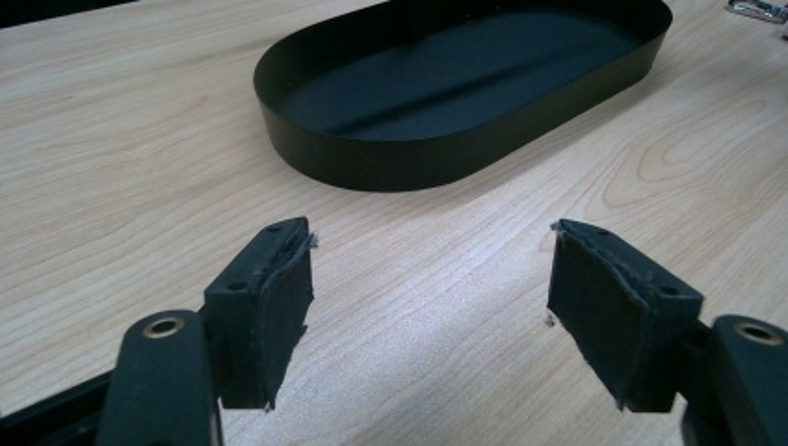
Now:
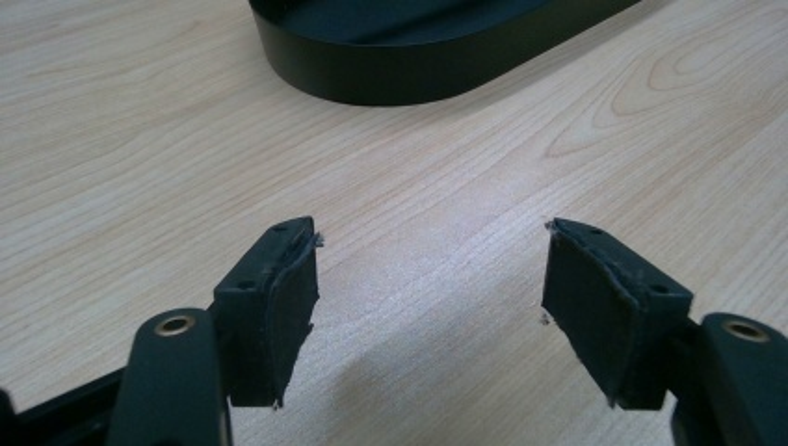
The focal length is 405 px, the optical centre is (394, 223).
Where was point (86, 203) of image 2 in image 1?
[81, 289]
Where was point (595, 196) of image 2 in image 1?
hidden
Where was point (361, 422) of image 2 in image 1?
out of view
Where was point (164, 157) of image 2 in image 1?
[163, 240]
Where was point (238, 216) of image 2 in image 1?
hidden
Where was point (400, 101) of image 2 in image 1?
[397, 188]
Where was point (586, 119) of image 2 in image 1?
[578, 211]
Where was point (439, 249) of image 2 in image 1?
[432, 352]
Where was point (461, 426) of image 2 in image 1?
out of view
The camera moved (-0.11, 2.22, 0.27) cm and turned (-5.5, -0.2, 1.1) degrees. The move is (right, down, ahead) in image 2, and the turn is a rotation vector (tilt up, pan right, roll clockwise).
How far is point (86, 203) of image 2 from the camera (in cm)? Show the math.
In image 1: (81, 289)
Lens distortion: small
Without the rotation = (81, 289) rotated by (5.5, 0.2, -1.1) degrees = (88, 255)
Disparity in y = 255 − 203 = 52 px
Pixels from centre = 255 − 223 = 32 px
Depth = (focal length × move down − pixels from centre × move ahead) ÷ disparity = (405 × 2.22 − 32 × 0.27) ÷ 52 = (899.1 − 8.64) ÷ 52 = 890.46 ÷ 52 = 17.1 cm
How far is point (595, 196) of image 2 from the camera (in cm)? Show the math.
In image 1: hidden, so can't triangulate
Estimated depth ≈ 15.6 cm
